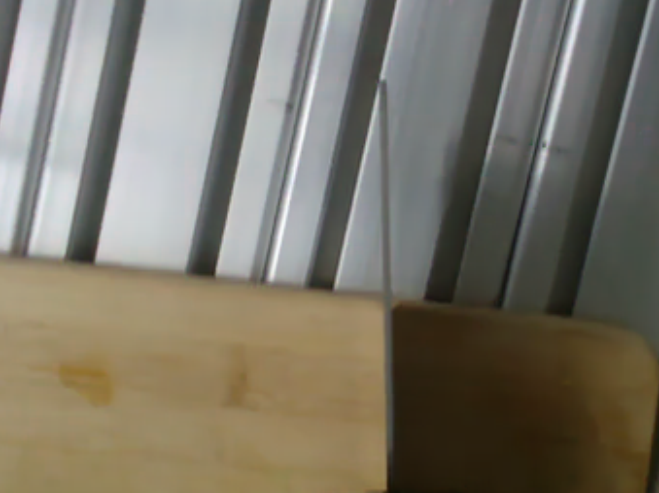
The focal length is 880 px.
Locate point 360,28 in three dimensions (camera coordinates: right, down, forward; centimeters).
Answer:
(1.0, -7.1, 28.6)

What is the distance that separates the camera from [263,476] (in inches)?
10.73

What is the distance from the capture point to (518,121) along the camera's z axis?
281 millimetres

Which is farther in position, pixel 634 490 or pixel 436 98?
pixel 436 98

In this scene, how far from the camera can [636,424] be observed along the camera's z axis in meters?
0.263

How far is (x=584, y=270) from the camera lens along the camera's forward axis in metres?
0.278

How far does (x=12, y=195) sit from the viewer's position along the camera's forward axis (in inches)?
11.80

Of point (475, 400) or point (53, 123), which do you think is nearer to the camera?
point (475, 400)

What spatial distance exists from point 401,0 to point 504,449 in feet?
0.481

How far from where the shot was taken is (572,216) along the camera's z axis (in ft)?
0.914

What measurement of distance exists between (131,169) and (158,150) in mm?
11

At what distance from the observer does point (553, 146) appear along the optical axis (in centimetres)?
27.9

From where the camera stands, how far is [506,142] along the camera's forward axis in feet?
0.922

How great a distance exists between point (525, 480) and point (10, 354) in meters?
0.164

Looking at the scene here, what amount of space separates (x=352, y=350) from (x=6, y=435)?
4.34 inches

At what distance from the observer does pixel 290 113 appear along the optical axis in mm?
289

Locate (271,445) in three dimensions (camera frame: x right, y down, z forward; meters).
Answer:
(-0.018, 0.062, 0.272)

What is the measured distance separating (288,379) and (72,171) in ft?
0.327

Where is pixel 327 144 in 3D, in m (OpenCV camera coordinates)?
(-0.001, -0.033, 0.288)
